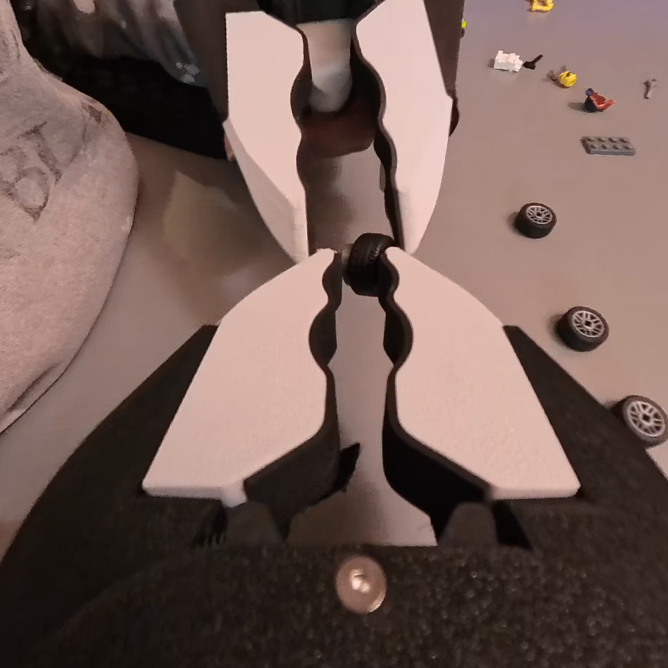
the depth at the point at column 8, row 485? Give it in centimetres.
18cm
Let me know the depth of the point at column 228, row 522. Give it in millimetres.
64mm
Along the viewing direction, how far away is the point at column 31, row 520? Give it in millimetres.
66mm
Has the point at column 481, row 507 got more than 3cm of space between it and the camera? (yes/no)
yes
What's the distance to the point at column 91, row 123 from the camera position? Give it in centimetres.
22cm
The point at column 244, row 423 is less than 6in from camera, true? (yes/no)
yes
